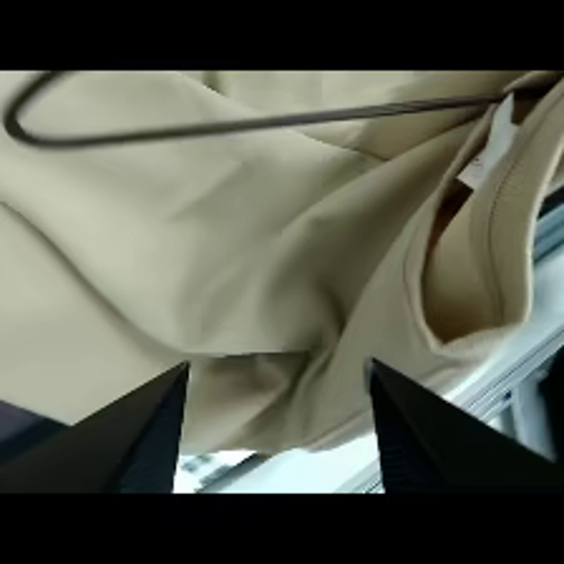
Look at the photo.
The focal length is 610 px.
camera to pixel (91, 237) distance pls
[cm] About 33.2 cm.
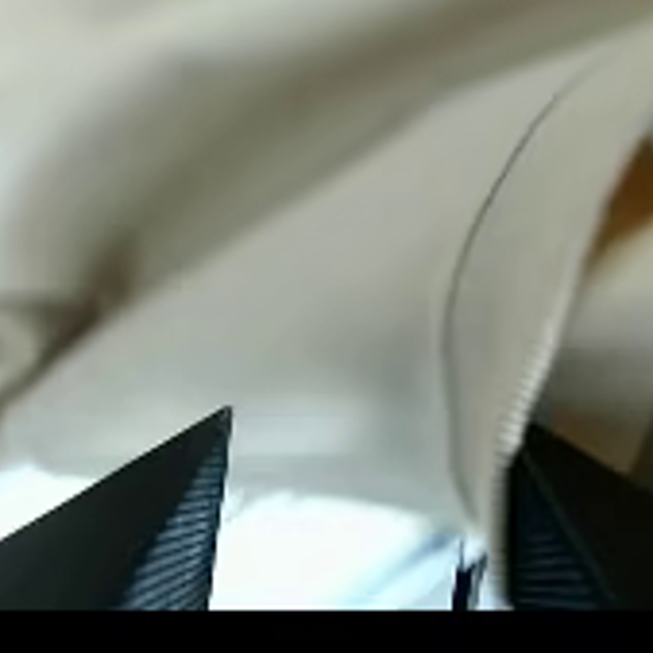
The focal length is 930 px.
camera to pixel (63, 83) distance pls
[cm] About 27.1 cm.
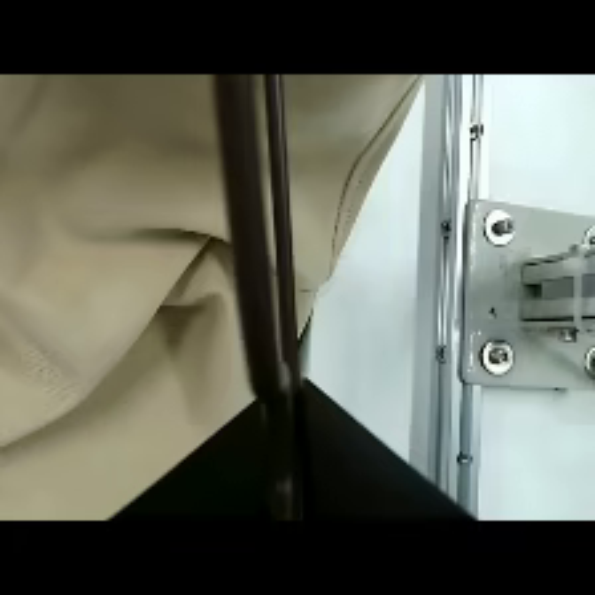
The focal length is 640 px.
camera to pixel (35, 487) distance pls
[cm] About 27.7 cm.
